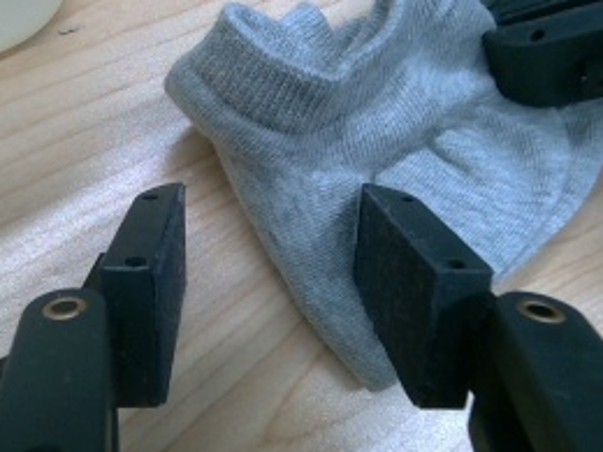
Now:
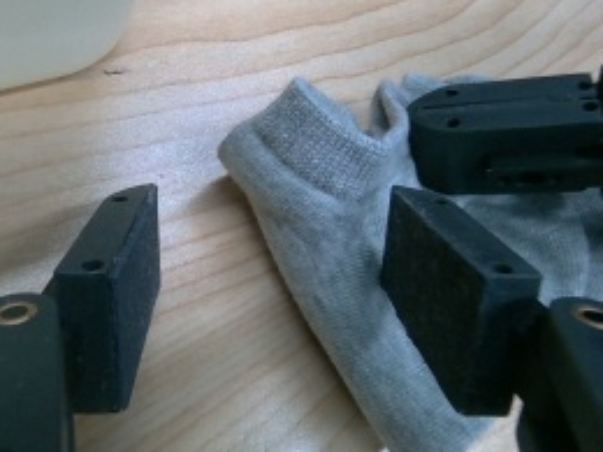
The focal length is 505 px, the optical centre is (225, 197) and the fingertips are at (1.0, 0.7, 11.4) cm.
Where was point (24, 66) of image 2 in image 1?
out of view
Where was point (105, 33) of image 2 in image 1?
out of view
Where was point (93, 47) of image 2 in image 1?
[36, 10]
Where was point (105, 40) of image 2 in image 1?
[49, 1]
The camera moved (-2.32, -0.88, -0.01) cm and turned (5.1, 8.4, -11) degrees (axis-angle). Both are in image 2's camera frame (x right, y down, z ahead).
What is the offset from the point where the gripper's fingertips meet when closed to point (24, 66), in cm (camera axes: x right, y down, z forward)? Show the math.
Match in image 1: out of view, so can't triangulate
Depth ≈ 10.6 cm
Right of the camera = (x − centre x) × depth / focal length = (24 − 225) × 10.6 / 505 = -4.2 cm
Down from the camera = (y − centre y) × depth / focal length = (66 − 197) × 10.6 / 505 = -2.7 cm
From the fingertips = (right, down, depth) − fingertips = (-4.2, -2.7, 10.6) − (1.0, 0.7, 11.4) = (-5.2, -3.4, -0.8) cm
Between the fingers? no
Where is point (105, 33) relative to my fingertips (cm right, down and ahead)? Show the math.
Match in image 1: out of view, so can't triangulate
Depth ≈ 11.2 cm
Right of the camera = (x − centre x) × depth / focal length = (105 − 225) × 11.2 / 505 = -2.7 cm
Down from the camera = (y − centre y) × depth / focal length = (33 − 197) × 11.2 / 505 = -3.6 cm
From the fingertips = (right, down, depth) − fingertips = (-2.7, -3.6, 11.2) − (1.0, 0.7, 11.4) = (-3.7, -4.3, -0.2) cm
Between the fingers? no
